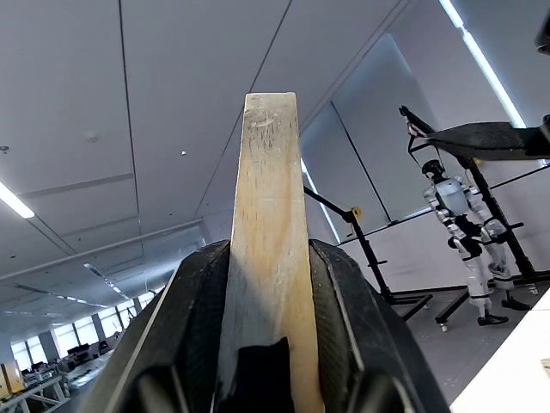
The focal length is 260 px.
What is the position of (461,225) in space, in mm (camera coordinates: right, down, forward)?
(1303, 2, 1830)

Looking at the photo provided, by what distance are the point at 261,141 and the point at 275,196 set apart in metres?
0.03

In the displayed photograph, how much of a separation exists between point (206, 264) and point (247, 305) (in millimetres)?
17

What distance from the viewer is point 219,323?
0.236 feet

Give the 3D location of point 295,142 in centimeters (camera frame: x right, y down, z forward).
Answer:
(0.9, -3.6, 11.2)

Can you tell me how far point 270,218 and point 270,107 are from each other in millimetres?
60

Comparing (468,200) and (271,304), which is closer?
(271,304)

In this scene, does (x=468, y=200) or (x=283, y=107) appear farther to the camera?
(x=468, y=200)

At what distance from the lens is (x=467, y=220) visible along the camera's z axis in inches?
73.21

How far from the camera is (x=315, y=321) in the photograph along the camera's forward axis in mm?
73

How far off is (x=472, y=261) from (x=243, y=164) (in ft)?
7.47

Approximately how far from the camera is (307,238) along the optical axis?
3.39 inches

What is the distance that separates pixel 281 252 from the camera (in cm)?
8.4

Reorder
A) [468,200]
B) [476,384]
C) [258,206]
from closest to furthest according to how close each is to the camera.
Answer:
[258,206] → [476,384] → [468,200]

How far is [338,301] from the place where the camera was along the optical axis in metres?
0.06

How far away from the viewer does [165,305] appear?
0.06 m

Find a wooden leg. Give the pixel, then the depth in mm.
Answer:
[268, 242], 86 mm

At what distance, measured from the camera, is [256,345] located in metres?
0.07
